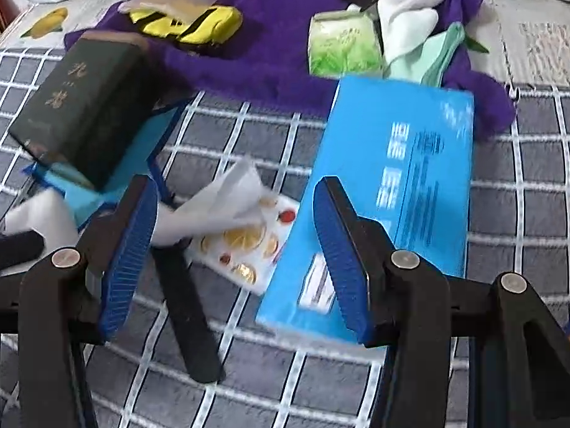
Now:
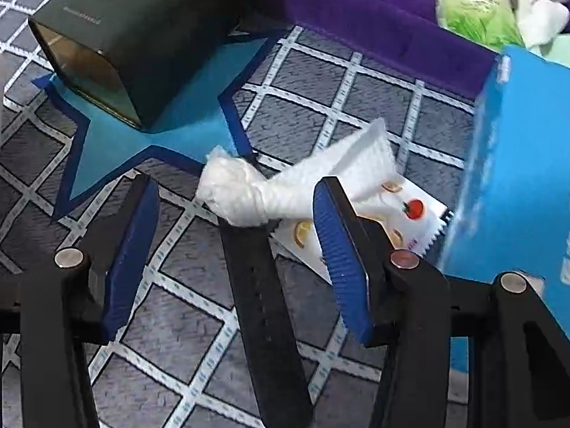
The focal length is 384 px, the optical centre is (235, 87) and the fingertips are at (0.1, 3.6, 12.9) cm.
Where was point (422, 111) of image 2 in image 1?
[298, 139]
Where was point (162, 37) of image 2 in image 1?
[94, 133]
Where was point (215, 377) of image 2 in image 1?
[157, 348]
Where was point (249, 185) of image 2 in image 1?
[163, 218]
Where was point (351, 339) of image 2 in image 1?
[247, 315]
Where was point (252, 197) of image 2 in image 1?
[166, 226]
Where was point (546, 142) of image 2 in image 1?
[362, 151]
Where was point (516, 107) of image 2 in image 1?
[341, 127]
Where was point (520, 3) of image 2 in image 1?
[381, 23]
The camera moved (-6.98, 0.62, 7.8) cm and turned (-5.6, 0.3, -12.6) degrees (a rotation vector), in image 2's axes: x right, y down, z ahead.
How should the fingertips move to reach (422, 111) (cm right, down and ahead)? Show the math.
Match in image 1: (298, 139)
Lens distortion: too large to triangulate
Estimated depth ≈ 20.2 cm
Right of the camera ≈ 10.8 cm
Down from the camera ≈ 1.4 cm
Offset = (right, down, depth) - fingertips = (10.8, 1.4, 20.2) - (0.1, 3.6, 12.9) = (10.7, -2.2, 7.3) cm
Would the fingertips close on that exact spot? no
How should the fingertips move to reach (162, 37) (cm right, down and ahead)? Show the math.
Match in image 1: (94, 133)
Lens distortion: too large to triangulate
Estimated depth ≈ 18.8 cm
Right of the camera = (x - centre x) × depth / focal length = (162 - 235) × 18.8 / 384 = -3.6 cm
Down from the camera = (y - centre y) × depth / focal length = (37 - 87) × 18.8 / 384 = -2.4 cm
Offset = (right, down, depth) - fingertips = (-3.6, -2.4, 18.8) - (0.1, 3.6, 12.9) = (-3.7, -6.0, 5.9) cm
Would the fingertips close on that exact spot? no
